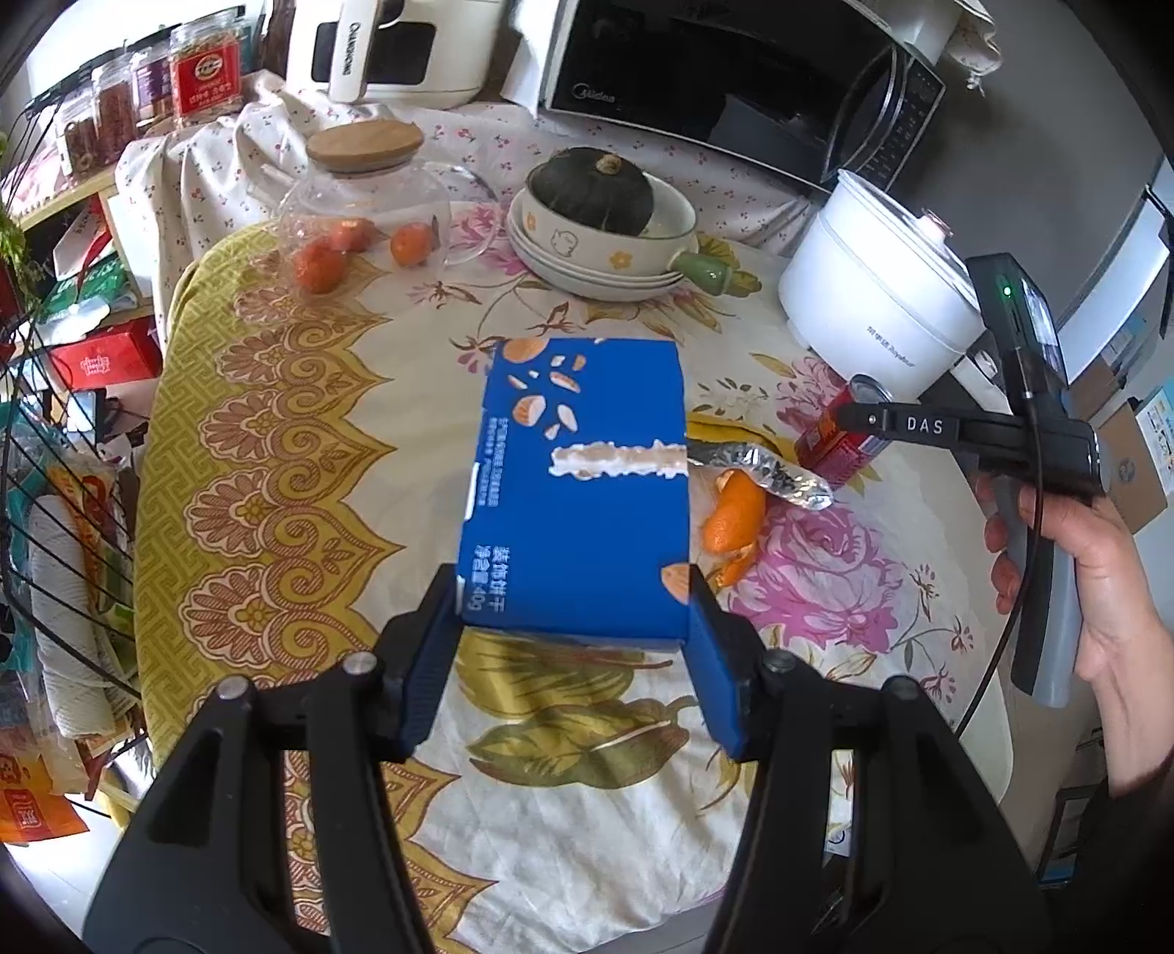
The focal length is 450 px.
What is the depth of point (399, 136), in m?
0.23
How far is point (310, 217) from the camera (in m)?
0.23
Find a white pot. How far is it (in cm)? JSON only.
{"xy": [874, 289], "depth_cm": 31.2}
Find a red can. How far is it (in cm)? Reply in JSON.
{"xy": [829, 452], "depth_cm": 26.6}
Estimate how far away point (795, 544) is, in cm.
27.4
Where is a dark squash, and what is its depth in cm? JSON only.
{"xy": [593, 187], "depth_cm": 29.0}
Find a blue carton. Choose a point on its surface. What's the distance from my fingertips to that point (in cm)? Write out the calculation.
Where the fingertips would meet: at (566, 579), depth ~ 13.1 cm
Blue carton: at (577, 514), depth ~ 11.0 cm
Forward = object depth - fingertip depth = 11.0 - 13.1 = -2.1 cm
Right of the fingertips ~ 0.3 cm
Down from the fingertips ~ -2.2 cm
Straight-line distance = sqrt(forward**2 + right**2 + down**2) = sqrt((-2.1)**2 + 0.3**2 + (-2.2)**2) = 3.1 cm
